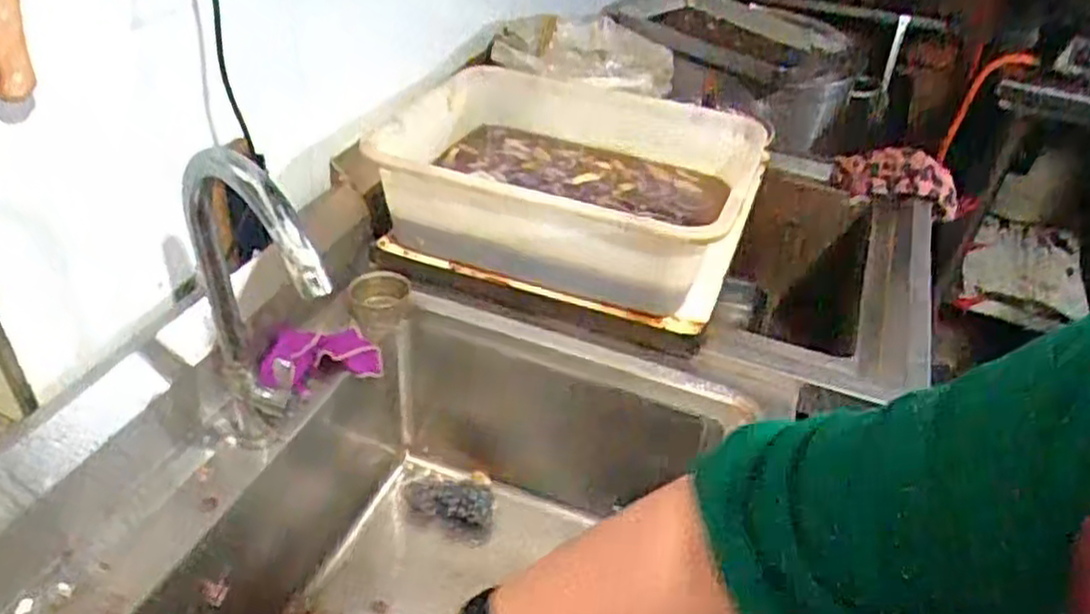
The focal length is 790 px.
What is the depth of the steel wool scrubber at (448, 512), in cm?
103.3
